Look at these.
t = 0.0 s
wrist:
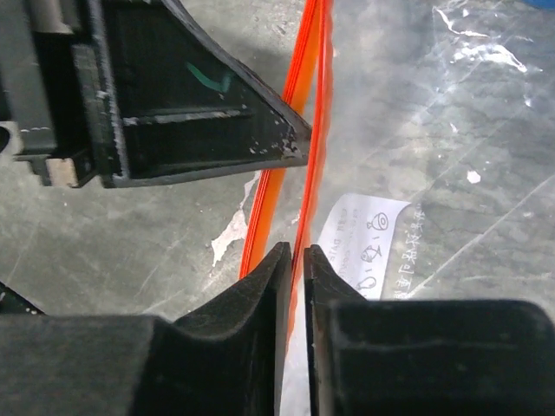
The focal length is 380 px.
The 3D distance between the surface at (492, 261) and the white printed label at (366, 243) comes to 7.0 centimeters.
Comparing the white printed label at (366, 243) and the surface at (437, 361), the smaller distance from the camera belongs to the surface at (437, 361).
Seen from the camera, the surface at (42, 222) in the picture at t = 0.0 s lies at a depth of 29.5 centimeters.
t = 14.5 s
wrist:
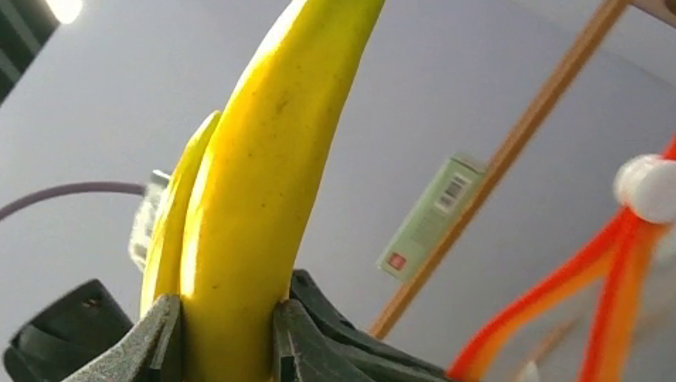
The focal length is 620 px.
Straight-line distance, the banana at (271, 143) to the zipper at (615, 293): 11.2 centimeters.
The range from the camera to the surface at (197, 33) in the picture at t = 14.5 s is 84.2 centimeters.
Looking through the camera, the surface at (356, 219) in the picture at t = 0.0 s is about 22.2 centimeters away.
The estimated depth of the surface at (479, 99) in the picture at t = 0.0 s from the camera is 20.1 centimeters.
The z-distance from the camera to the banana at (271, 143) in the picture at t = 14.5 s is 12.8 centimeters.
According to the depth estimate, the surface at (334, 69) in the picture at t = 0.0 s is 22.6 centimeters from the camera.
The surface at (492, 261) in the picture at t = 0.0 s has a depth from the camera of 19.9 centimeters.
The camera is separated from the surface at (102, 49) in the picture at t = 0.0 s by 12.4 centimeters.
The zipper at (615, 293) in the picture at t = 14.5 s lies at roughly 18.0 centimeters from the camera.
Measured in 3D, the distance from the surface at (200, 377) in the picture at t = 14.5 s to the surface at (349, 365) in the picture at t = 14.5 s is 4.7 centimeters.
